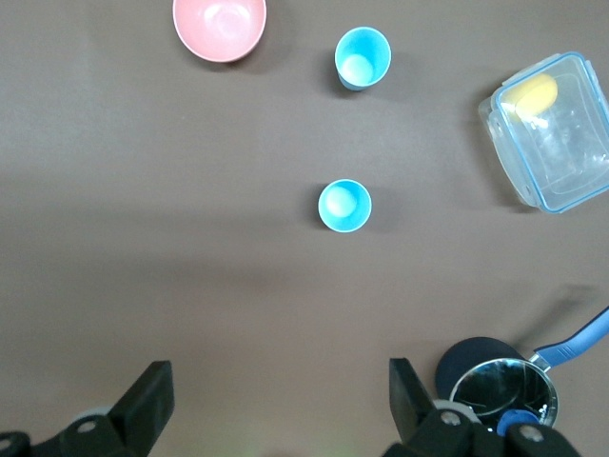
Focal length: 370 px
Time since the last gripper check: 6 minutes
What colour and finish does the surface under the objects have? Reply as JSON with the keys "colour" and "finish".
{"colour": "greyish brown", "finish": "smooth, slightly shiny"}
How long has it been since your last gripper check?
6 minutes.
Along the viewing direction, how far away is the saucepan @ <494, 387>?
About 0.575 m.
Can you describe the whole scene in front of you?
I'm looking down at a plain brownish surface with a pink bowl, two light blue cups and a clear lidded container that has something yellow inside. At the lower right there is a dark pan with a glass lid and a blue handle, and my black gripper fingers show along the bottom edge.
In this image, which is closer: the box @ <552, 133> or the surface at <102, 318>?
The box @ <552, 133>.
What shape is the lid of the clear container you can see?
Rectangular with rounded corners.
